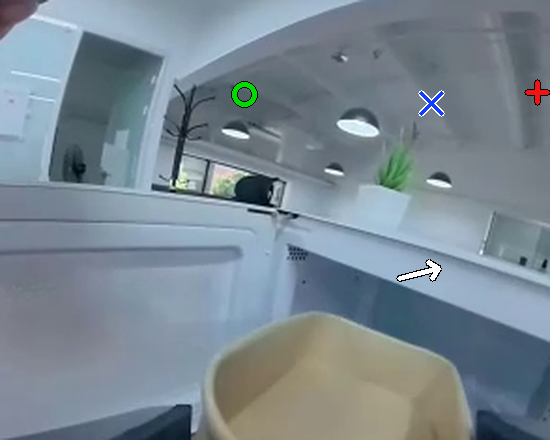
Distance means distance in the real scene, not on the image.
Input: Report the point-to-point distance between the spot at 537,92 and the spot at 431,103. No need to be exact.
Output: 6 feet or so.
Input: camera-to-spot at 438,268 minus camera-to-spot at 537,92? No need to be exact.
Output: I'd say -9 feet.
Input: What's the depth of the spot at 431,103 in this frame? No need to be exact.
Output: I'd estimate 15 feet.
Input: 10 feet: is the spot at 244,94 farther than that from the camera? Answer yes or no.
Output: yes
